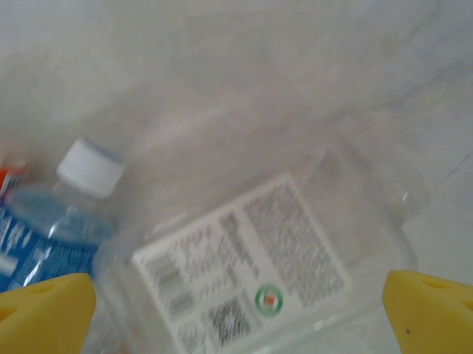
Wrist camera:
Question: Please give the horizontal and the vertical move that line up the jaws with the white cap located at [89, 168]. A rough figure will do.
Answer: Left: 76 mm, up: 10 mm.

Question: Moving forward 30 mm along where it's aimed, does the hand stay short of the white cap located at [89, 168]?
Answer: Yes.

